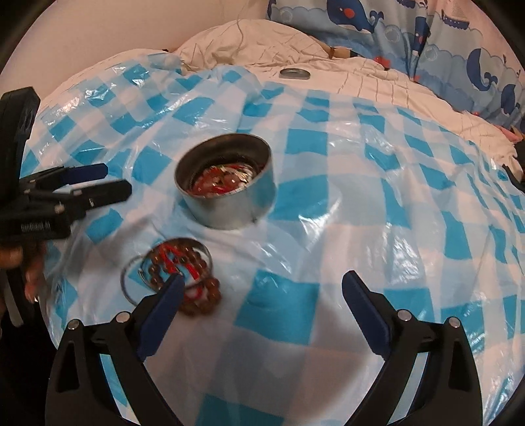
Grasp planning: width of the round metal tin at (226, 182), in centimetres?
Around 8.4 centimetres, I'd say.
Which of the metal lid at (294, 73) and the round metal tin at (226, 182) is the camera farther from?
The metal lid is the farther one.
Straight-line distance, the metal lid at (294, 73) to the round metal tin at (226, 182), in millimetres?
That's roughly 576 millimetres.
